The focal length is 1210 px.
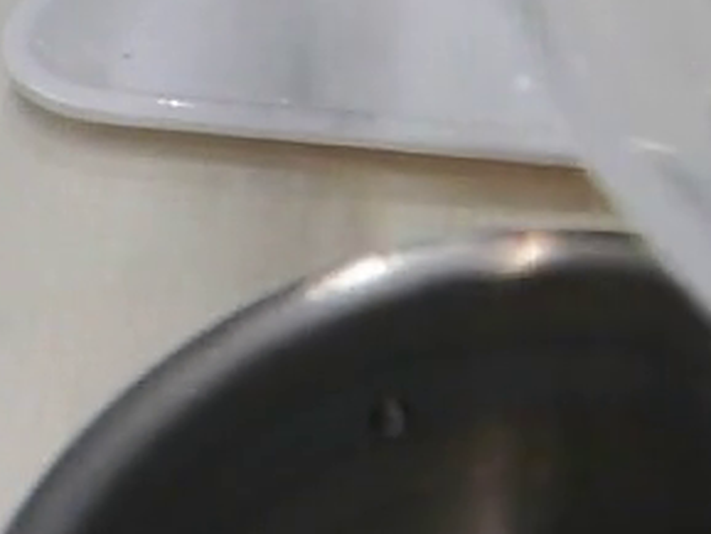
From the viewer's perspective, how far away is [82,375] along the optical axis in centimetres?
20.6

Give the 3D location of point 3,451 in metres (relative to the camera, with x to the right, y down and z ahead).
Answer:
(-0.054, 0.029, 0.195)

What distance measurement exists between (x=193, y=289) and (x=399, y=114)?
0.063 m

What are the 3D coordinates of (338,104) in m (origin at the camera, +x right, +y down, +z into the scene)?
(-0.003, -0.034, 0.258)

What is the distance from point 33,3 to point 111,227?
0.206 feet

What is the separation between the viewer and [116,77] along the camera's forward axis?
0.265 meters

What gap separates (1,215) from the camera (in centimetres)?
23.7

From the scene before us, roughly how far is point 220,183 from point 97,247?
0.027 meters

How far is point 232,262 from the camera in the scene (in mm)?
223

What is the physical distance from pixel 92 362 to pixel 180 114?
0.193 feet

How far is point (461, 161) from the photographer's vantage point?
240 millimetres

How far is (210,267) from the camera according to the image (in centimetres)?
22.3

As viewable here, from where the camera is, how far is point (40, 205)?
0.238 metres

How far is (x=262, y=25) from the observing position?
0.281 metres

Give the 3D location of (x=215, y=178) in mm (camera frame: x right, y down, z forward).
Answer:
(-27, -17, 241)

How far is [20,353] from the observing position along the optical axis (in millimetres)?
210
